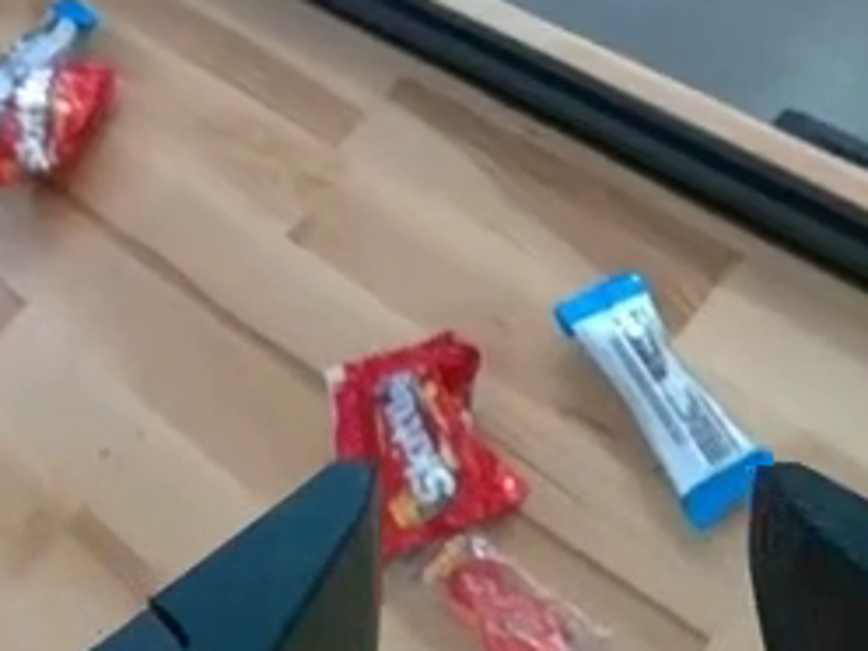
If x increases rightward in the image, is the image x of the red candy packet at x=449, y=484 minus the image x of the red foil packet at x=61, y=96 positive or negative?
positive
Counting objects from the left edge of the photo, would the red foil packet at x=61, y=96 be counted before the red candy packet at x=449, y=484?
yes
